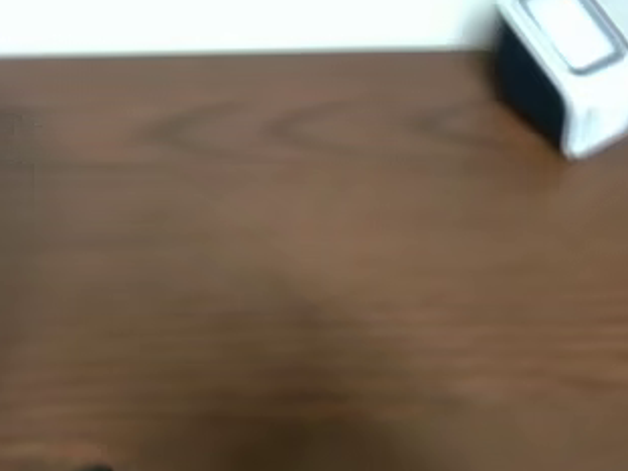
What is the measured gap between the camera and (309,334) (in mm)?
394

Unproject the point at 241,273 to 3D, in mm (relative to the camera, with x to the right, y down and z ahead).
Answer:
(-43, 24, 425)

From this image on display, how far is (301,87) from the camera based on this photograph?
0.548m

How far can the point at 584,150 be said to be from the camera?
494 millimetres

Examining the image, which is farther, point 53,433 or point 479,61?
point 479,61

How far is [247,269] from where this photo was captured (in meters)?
0.426

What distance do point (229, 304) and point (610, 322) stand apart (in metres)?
0.240

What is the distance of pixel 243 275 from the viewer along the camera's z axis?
424 millimetres

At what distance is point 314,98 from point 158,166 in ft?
0.443

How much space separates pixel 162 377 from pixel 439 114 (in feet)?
0.973

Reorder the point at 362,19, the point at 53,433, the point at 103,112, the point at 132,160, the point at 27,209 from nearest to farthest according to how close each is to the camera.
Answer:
the point at 53,433, the point at 27,209, the point at 132,160, the point at 103,112, the point at 362,19

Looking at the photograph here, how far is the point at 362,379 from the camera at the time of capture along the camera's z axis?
1.226 feet

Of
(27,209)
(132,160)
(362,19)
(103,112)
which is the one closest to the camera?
(27,209)

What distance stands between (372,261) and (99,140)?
0.719 feet

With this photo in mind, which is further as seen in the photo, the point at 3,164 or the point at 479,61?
the point at 479,61

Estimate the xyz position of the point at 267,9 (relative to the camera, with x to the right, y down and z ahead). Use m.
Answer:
(-0.035, -0.183, 0.558)

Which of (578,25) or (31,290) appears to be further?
(578,25)

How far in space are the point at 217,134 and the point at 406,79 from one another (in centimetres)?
16.6

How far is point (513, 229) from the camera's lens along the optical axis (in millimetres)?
448

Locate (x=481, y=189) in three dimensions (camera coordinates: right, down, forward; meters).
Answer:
(0.124, -0.034, 0.474)

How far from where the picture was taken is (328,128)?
1.696ft

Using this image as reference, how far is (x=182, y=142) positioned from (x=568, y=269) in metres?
0.290

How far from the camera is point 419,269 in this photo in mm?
425
